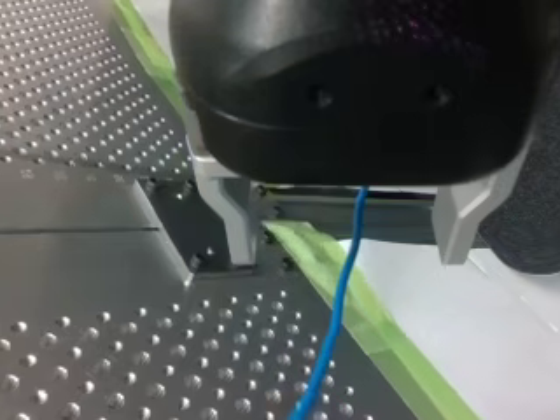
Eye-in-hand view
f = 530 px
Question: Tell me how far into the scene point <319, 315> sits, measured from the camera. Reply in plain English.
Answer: Point <319, 315> lies at roughly 0.355 m from the camera.

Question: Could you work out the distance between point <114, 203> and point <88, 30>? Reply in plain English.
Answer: Taking depth into account, point <114, 203> and point <88, 30> are 0.305 m apart.

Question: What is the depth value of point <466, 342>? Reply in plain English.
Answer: Seen from the camera, point <466, 342> lies at a depth of 0.406 m.

